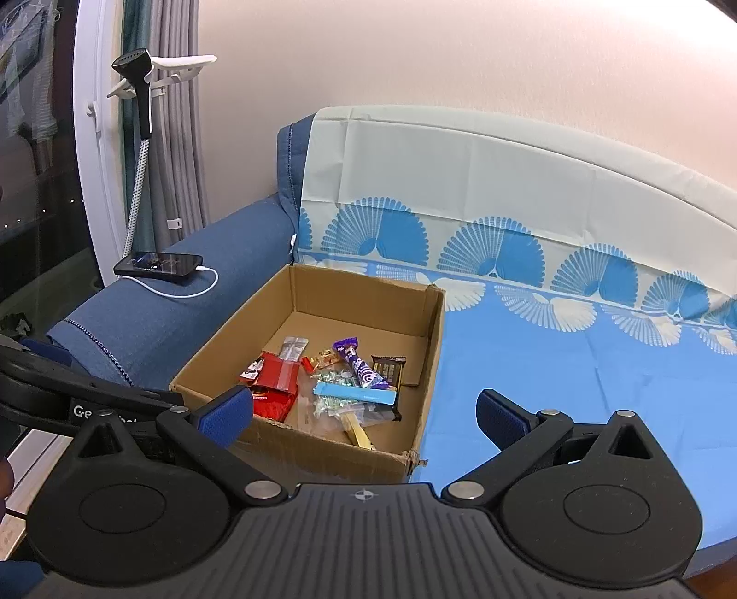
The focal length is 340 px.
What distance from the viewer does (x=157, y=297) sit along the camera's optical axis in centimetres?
46.0

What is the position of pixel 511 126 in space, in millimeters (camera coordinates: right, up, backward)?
(350, 437, -690)

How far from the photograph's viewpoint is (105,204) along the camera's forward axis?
92.5cm

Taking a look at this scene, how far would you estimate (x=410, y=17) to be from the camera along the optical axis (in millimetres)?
714

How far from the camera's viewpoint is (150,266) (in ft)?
1.64

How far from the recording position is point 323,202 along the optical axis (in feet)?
2.74

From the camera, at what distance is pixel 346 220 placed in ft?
2.79

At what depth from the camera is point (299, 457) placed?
0.33 metres

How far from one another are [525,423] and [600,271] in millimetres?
869

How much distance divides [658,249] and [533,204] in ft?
1.31

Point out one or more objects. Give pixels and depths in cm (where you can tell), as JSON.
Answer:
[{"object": "garment steamer", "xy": [137, 83], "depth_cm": 59.9}, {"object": "black phone", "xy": [158, 264], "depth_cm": 50.9}, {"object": "purple chocolate bar", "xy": [361, 367], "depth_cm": 48.1}, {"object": "dark brown bar", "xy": [389, 369], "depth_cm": 51.3}, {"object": "small grey sachet", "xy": [293, 348], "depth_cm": 55.7}, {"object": "open cardboard box", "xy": [429, 350]}]

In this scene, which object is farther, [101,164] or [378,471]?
[101,164]

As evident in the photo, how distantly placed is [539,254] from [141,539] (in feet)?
2.92

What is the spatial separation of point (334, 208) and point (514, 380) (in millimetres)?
583

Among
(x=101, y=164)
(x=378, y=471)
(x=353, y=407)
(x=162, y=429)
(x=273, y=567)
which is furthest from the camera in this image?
(x=101, y=164)

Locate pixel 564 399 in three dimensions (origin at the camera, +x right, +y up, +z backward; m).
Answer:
(0.341, -0.156, -0.506)

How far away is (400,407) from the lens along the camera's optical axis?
472 mm

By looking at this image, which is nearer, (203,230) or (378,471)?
(378,471)
